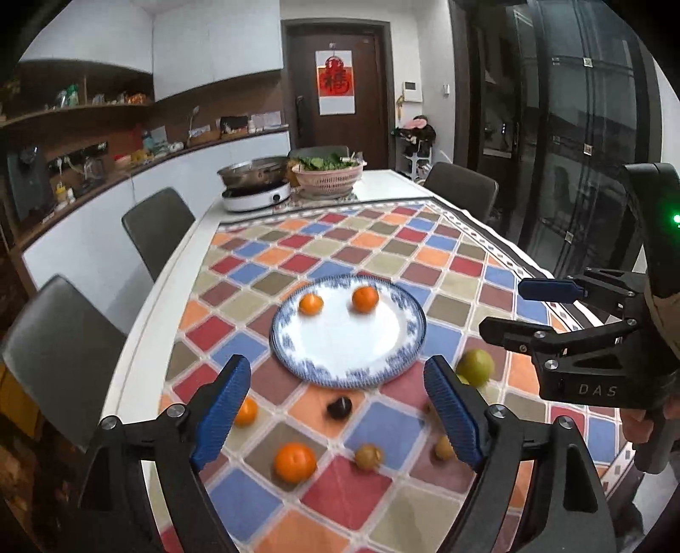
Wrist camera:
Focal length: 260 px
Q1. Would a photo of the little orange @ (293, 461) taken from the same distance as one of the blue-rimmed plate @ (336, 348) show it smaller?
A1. yes

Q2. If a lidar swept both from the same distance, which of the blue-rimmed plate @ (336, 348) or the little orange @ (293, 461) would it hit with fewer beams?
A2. the little orange

